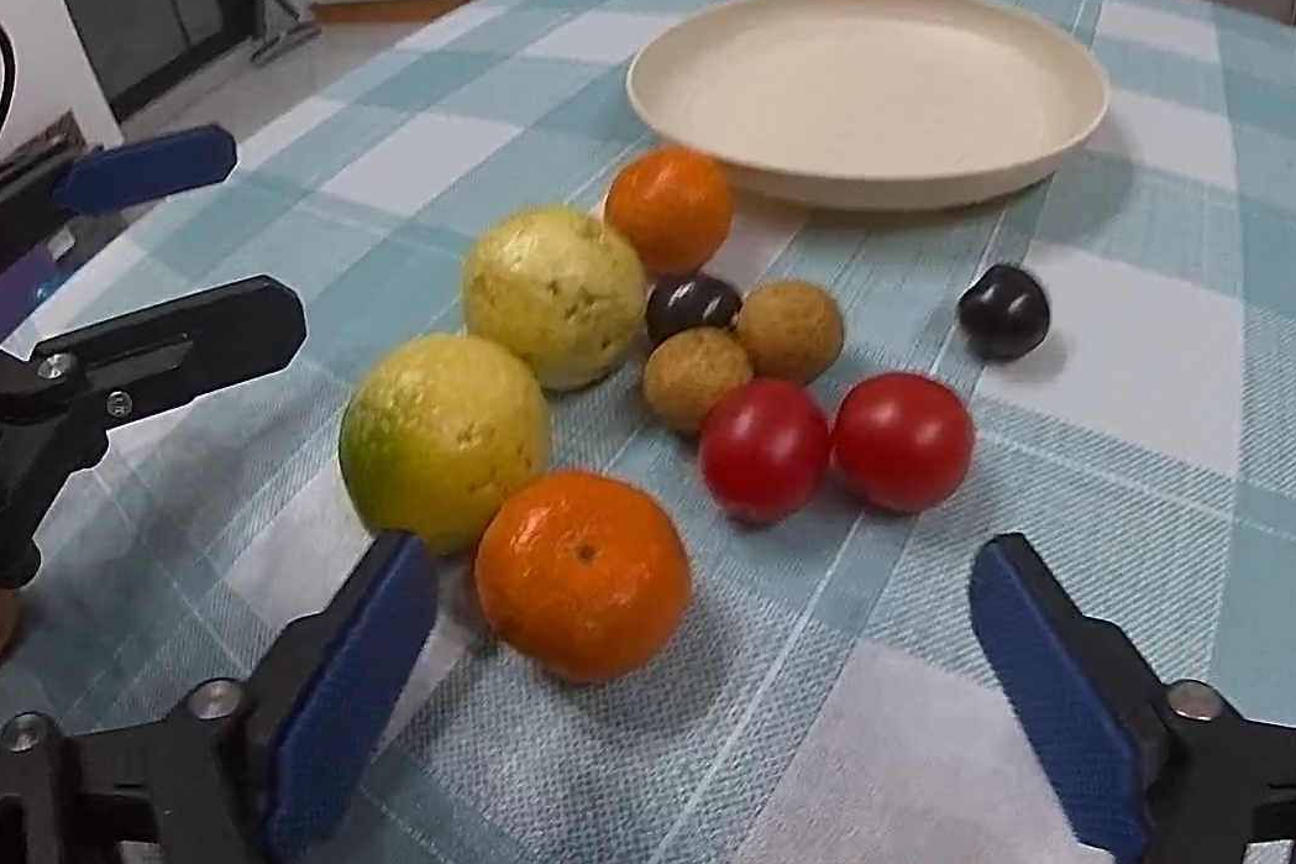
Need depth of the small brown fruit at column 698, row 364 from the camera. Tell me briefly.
Its depth is about 0.177 m.
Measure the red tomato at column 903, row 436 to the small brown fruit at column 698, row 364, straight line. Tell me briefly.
Close to 0.051 m.
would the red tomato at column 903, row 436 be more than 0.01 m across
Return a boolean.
true
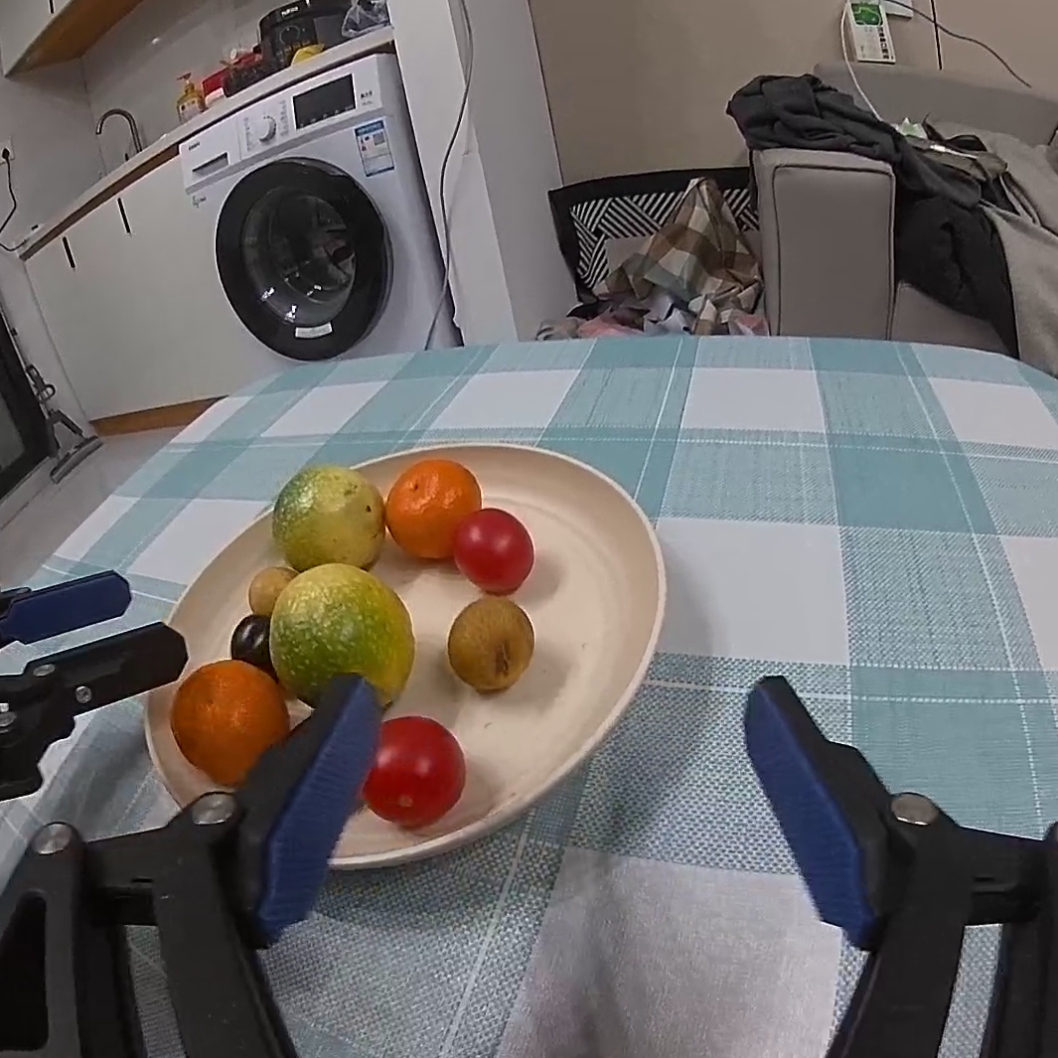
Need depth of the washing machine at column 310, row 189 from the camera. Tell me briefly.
Its depth is about 1.011 m.
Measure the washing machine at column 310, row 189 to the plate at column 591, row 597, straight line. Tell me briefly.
Close to 1.188 m.
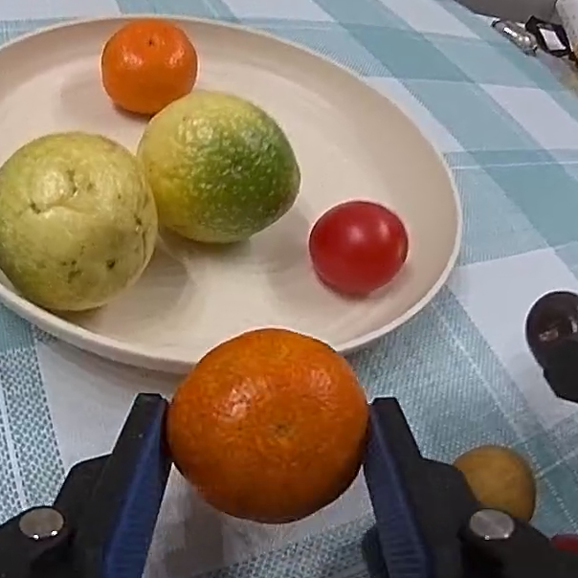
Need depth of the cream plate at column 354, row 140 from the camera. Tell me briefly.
Its depth is about 0.263 m.
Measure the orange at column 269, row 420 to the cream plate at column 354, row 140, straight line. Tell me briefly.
Close to 0.183 m.
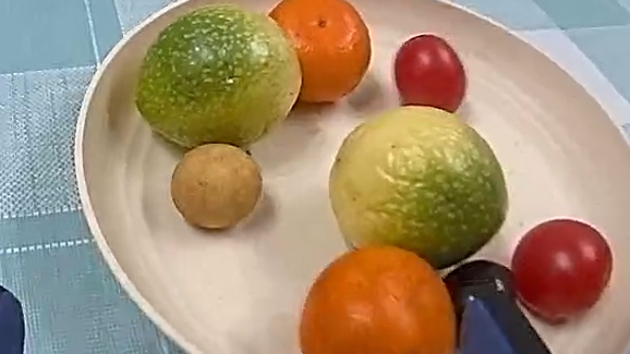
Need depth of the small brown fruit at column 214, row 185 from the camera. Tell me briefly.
Its depth is about 0.191 m.
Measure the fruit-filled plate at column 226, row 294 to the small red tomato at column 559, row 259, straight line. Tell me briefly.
Close to 0.098 m.
